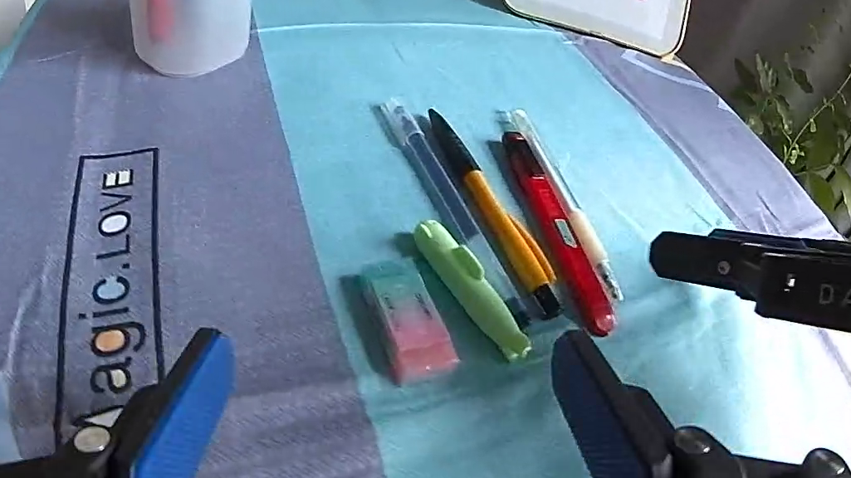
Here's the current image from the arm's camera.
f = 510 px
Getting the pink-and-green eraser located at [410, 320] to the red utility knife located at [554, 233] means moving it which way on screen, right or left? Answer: right
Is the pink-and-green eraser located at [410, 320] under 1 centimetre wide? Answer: No
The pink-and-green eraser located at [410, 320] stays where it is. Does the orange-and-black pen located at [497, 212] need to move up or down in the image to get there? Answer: down
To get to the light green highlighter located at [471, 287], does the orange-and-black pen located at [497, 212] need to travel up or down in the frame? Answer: down
